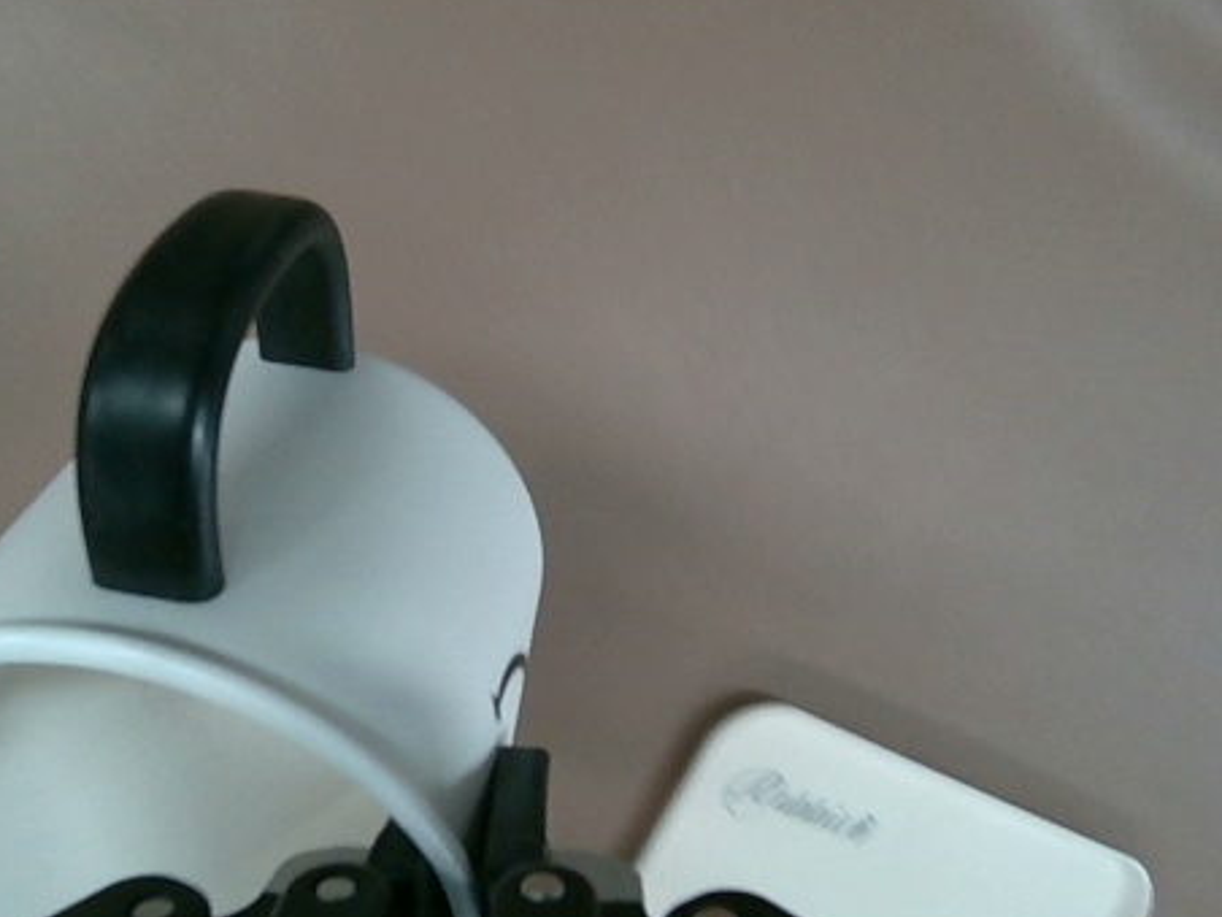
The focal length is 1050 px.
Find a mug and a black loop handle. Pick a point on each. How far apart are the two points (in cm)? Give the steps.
Mug: at (236, 653), depth ≈ 12.5 cm
Black loop handle: at (247, 261), depth ≈ 12.4 cm
Gap in the image plane ≈ 4.7 cm
Depth gap = 12.5 − 12.4 = 0.1 cm
Distance = √(gap in the image plane² + depth gap²) = √(4.7² + 0.1²) = 4.7 cm
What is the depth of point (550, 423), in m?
0.446
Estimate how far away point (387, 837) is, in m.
0.134
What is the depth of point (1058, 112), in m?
0.477
